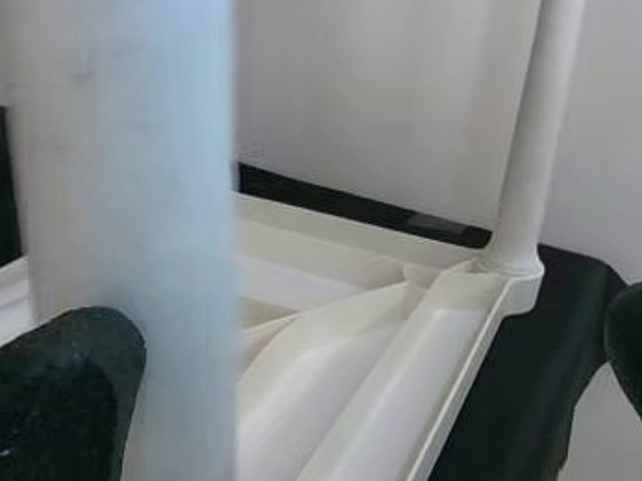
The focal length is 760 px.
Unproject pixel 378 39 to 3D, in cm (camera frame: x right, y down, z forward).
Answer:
(5.9, -20.9, 78.1)

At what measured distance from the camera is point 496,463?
0.448 m

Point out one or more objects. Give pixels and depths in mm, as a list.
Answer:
- leg [111,160]: 94 mm

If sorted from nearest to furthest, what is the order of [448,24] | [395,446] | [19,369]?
[19,369]
[395,446]
[448,24]

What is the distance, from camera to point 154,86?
9.2cm

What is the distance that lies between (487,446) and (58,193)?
406 mm

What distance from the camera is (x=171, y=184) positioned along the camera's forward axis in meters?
0.099

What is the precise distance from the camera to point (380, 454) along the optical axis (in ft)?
1.403

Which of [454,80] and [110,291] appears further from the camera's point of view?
[454,80]

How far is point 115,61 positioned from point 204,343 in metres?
0.040

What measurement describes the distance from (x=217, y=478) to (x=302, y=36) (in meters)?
0.741

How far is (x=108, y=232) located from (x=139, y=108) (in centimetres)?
1.7

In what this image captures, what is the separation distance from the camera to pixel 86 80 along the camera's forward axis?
9.0 centimetres

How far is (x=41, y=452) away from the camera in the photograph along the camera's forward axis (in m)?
0.069

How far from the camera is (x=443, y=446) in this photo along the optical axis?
17.49 inches

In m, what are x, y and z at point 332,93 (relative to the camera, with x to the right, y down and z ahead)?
(0.012, -0.160, 0.818)

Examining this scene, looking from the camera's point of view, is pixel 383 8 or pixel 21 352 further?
pixel 383 8

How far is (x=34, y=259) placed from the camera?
104mm
